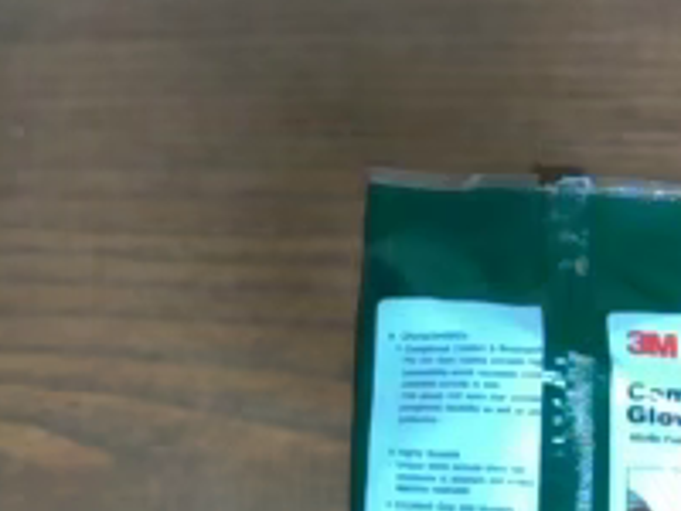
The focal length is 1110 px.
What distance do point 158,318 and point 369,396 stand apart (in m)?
0.072

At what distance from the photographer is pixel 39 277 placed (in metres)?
0.356

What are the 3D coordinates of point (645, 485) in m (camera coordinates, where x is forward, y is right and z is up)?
(0.315, 0.088, -0.066)

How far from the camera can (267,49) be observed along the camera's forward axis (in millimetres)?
377

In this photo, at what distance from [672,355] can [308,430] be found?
112 millimetres

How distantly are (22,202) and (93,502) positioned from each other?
10.1 centimetres

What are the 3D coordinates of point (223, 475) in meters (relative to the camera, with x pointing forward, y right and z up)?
(0.334, -0.035, -0.067)

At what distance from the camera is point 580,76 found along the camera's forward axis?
1.213 ft

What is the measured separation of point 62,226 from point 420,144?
11.9 cm

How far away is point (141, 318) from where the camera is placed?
35.0cm

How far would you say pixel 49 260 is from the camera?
14.06 inches

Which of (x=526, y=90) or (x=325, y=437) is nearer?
(x=325, y=437)

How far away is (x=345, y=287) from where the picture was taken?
13.80 inches

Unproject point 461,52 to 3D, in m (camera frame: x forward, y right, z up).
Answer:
(0.374, 0.041, 0.068)

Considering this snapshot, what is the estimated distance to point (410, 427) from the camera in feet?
1.074

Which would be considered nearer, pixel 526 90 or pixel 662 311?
pixel 662 311

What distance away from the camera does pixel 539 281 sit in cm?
34.1

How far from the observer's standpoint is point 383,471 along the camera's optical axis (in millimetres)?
324

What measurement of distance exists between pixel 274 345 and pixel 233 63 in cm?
9.9

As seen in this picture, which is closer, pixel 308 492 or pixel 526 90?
pixel 308 492

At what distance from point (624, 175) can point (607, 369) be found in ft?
0.224
